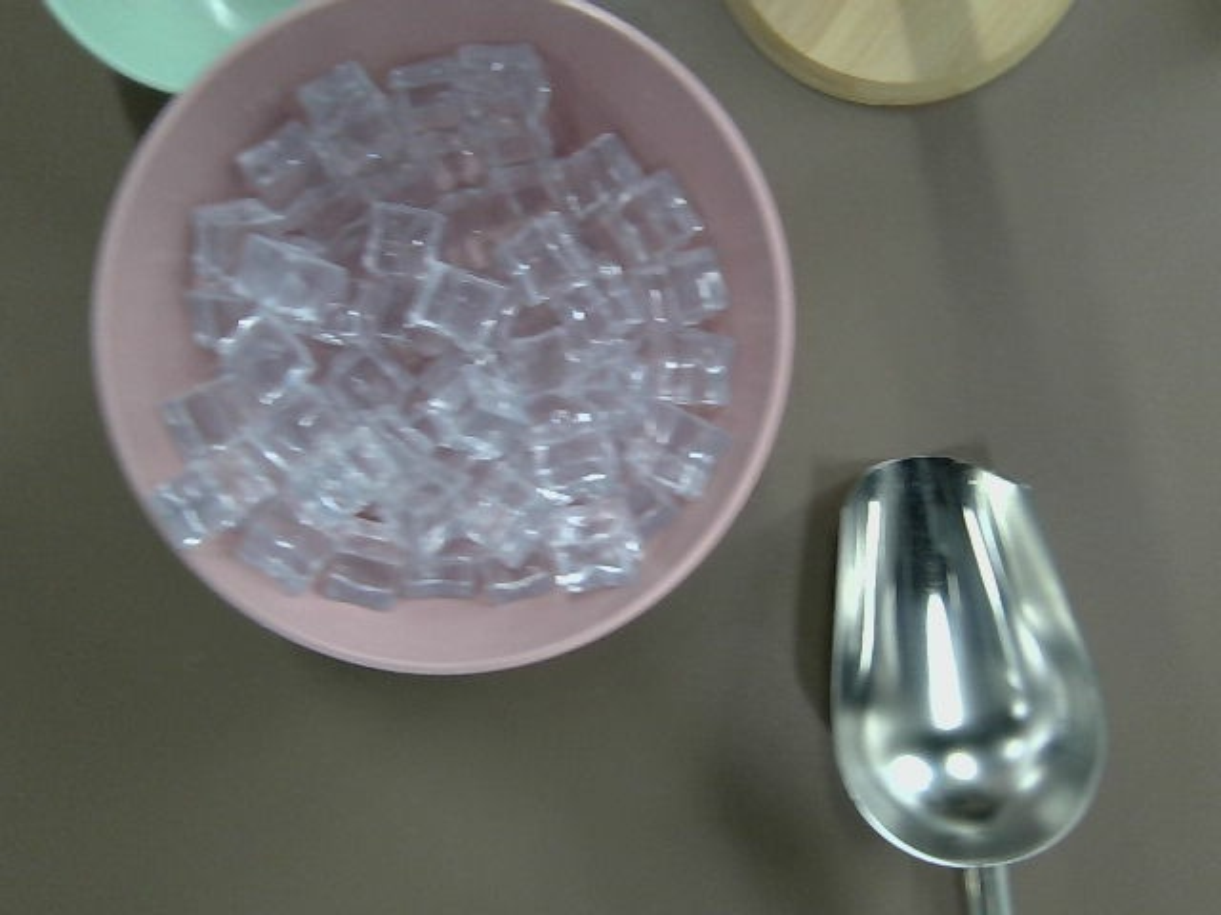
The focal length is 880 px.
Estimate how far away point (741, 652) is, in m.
0.360
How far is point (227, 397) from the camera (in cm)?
27.2
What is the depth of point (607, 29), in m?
0.244
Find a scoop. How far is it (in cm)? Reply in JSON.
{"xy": [968, 725], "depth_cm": 33.5}
